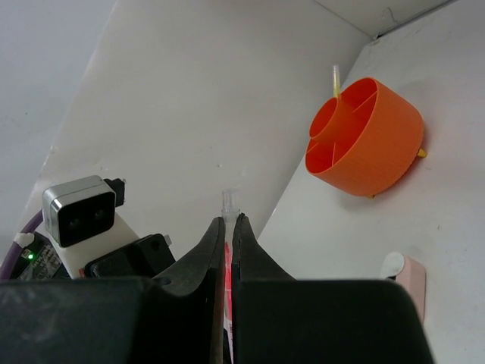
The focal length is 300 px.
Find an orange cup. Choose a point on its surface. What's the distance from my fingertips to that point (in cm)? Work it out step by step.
Where the fingertips would meet: pixel (233, 222), depth: about 14.9 cm
Orange cup: pixel (366, 134), depth: about 33.9 cm
Forward = object depth - fingertip depth = 33.9 - 14.9 = 19.0 cm
Right of the fingertips: about 14.4 cm
Down from the fingertips: about -7.5 cm
Distance = sqrt(forward^2 + right^2 + down^2) = sqrt(19.0^2 + 14.4^2 + (-7.5)^2) = 25.0 cm
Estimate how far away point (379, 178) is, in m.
0.368
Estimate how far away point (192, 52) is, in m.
0.700
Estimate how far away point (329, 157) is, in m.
0.447
